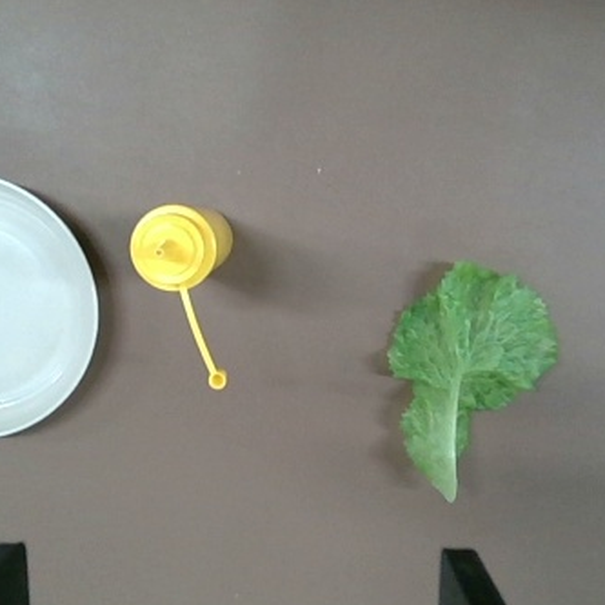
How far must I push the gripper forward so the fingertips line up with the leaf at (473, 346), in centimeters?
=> 35.5cm forward.
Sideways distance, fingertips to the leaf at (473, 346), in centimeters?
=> About 15.2cm to the right.
